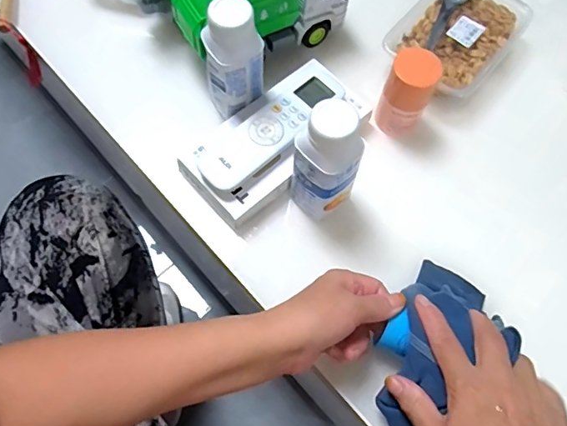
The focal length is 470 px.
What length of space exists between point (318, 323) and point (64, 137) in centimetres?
84.2

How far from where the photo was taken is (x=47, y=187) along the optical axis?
456mm

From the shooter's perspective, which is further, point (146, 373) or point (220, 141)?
point (220, 141)

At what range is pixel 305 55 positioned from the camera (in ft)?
1.817

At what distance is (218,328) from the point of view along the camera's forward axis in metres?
0.329

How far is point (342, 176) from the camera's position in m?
0.391

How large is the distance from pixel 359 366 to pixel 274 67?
34.5cm

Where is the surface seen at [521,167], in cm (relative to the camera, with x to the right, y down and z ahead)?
(27.2, -5.2, 53.1)

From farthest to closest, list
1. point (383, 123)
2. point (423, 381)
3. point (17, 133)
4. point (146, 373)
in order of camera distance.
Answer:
1. point (17, 133)
2. point (383, 123)
3. point (423, 381)
4. point (146, 373)

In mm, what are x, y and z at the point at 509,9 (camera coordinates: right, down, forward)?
(266, -240, 545)

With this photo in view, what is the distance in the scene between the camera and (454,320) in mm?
379

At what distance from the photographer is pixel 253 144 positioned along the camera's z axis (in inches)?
17.59

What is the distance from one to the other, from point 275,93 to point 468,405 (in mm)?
333

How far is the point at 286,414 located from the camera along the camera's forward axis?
767 mm

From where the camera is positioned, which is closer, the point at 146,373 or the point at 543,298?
the point at 146,373

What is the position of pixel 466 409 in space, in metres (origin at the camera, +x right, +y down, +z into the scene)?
(0.122, 0.131, 0.313)

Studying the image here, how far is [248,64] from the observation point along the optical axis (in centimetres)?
43.2

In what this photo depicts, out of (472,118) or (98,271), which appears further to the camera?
(472,118)

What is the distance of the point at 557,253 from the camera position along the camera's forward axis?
508 mm

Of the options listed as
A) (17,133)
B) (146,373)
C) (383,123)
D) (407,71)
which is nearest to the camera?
(146,373)

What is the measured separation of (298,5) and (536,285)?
397mm

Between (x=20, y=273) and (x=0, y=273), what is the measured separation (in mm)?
22

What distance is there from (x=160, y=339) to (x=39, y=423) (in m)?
0.087
